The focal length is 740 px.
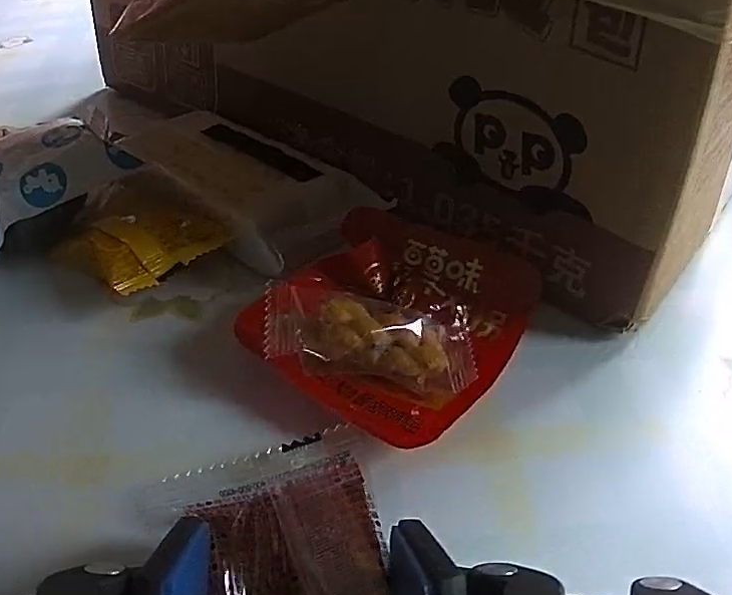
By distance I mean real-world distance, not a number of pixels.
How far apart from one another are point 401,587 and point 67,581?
2.17 inches

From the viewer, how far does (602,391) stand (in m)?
0.211

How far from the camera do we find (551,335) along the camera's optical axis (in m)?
0.229

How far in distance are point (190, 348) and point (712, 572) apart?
159 mm

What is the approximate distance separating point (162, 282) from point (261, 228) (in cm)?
3.8

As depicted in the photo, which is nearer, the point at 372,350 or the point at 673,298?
the point at 372,350

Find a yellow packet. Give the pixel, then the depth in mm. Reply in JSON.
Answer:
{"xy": [142, 245], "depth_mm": 235}

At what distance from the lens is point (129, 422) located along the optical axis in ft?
0.638

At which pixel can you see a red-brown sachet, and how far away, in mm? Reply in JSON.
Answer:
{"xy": [293, 566], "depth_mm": 124}

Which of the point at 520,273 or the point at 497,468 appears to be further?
the point at 520,273

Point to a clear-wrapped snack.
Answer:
[383,335]

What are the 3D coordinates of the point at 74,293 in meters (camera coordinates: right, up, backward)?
(-0.096, 0.002, -0.236)

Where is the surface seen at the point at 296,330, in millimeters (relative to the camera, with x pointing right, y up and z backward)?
(-19, -9, -202)

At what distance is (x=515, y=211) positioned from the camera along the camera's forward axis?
23.0cm

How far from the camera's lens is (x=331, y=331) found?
200mm

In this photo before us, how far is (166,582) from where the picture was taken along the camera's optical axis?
9.3cm

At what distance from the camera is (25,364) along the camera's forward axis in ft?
0.688

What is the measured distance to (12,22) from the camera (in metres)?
0.471

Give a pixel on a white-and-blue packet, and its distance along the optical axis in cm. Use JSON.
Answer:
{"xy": [32, 185], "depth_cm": 23.4}

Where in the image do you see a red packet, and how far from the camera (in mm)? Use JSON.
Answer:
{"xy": [408, 410], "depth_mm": 193}

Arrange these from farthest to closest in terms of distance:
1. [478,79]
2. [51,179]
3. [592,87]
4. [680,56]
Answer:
[51,179]
[478,79]
[592,87]
[680,56]

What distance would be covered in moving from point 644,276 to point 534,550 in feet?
0.289

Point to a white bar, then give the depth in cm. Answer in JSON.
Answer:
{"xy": [243, 175], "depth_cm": 26.0}
